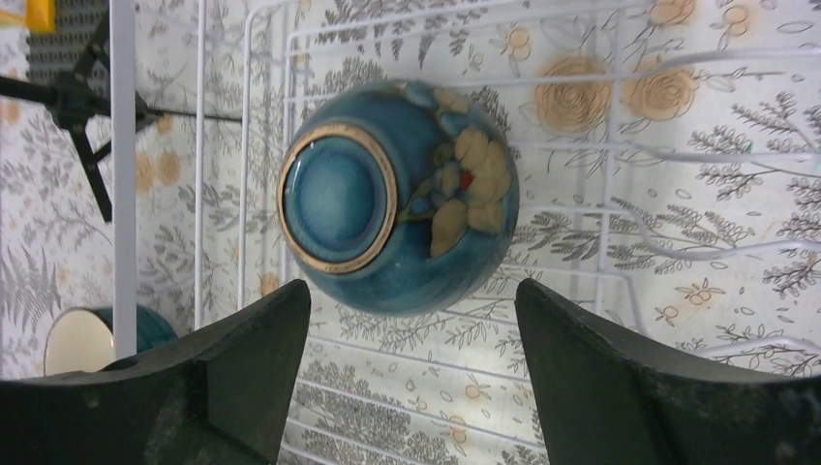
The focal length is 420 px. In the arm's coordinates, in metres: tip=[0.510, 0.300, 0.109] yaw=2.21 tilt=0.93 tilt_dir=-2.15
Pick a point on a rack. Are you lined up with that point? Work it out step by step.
Rack: pixel (281, 58)
Going straight down, the gripper lands at: (438, 280)
Error right in the picture ~ -0.147 m
Error up in the picture ~ 0.142 m
Picture right, in the arm's axes = (cos(yaw), sin(yaw)) = (cos(2.21), sin(2.21)) = (-0.597, 0.803)
Picture up, in the arm's axes = (-sin(yaw), cos(yaw)) = (-0.803, -0.597)
Move = error right * picture right + error up * picture up = -0.147 * (-0.597, 0.803) + 0.142 * (-0.803, -0.597) = (-0.026, -0.203) m
Target = tip + move = (0.510, 0.300) + (-0.026, -0.203) = (0.484, 0.097) m
Distance to move = sqrt((-0.026)**2 + (-0.203)**2) = 0.205 m
Lined up (within 0.02 m)? 0.205 >= 0.02, so no
